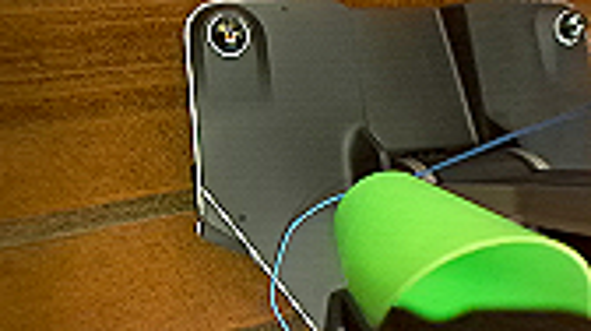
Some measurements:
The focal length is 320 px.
the spot at (325, 153) distance from lens: 42 centimeters
the spot at (19, 26) distance from lens: 62 centimeters
the spot at (543, 128) distance from lens: 49 centimeters
the spot at (61, 36) distance from lens: 63 centimeters
the spot at (392, 290) distance from lens: 10 centimeters
the spot at (504, 114) distance from lens: 48 centimeters
